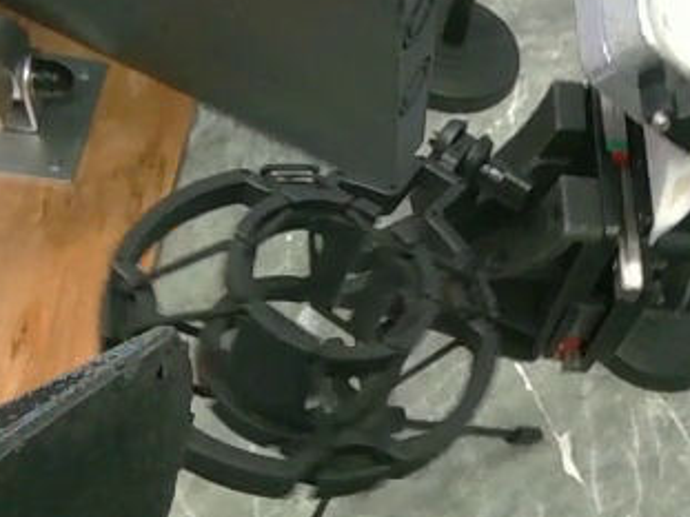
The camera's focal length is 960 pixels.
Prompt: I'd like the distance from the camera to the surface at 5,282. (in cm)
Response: 58.9 centimeters

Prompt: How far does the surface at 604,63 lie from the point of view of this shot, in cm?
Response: 24.7 centimeters

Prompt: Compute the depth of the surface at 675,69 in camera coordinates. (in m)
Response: 0.239 meters

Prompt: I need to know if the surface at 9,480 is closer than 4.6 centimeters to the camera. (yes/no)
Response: No

